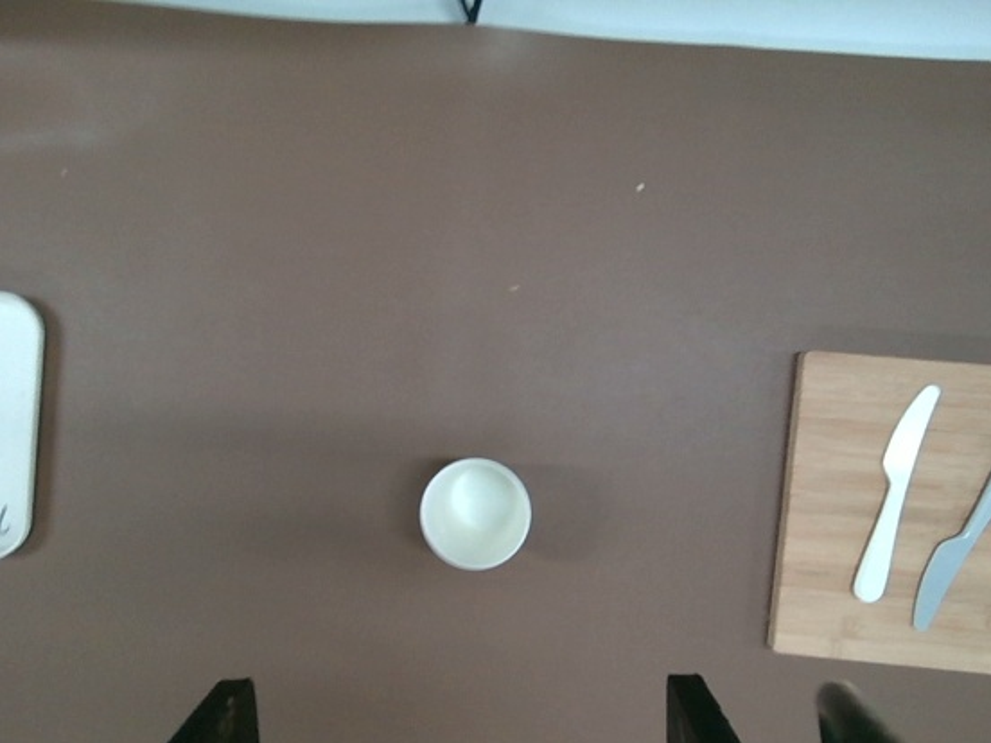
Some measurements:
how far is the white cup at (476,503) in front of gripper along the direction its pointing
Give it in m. 0.359 m in the pointing direction.
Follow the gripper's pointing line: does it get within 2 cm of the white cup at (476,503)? no
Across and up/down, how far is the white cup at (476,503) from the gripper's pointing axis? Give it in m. It's 0.008 m left and 0.035 m down in the gripper's frame.
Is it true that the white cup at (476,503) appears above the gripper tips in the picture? Yes.
